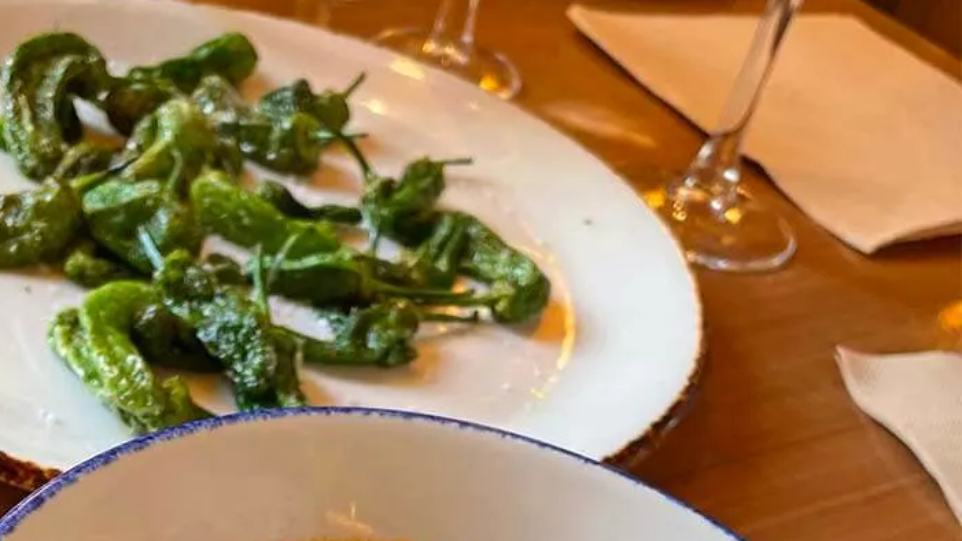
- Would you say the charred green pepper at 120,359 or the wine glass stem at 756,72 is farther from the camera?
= wine glass stem
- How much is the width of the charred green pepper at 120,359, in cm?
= 2.7
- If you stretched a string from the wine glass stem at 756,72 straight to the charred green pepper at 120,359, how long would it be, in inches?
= 11.8
